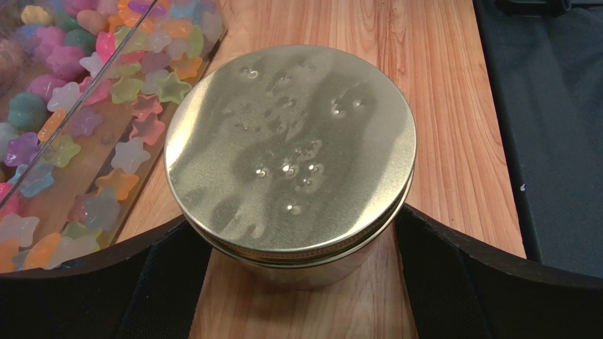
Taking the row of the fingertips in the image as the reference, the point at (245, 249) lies below it.
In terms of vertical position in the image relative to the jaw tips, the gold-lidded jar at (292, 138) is further up.
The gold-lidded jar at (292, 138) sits 0.092 m from the camera.
